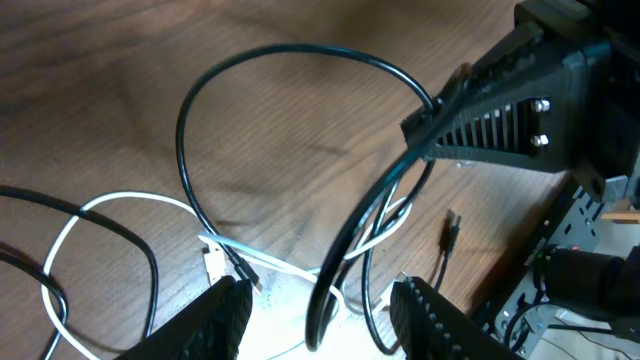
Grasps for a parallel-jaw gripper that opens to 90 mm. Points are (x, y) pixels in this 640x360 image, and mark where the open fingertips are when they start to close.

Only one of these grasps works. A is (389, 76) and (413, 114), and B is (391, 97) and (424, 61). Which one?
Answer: A

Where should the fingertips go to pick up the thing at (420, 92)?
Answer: [[333, 67], [355, 47]]

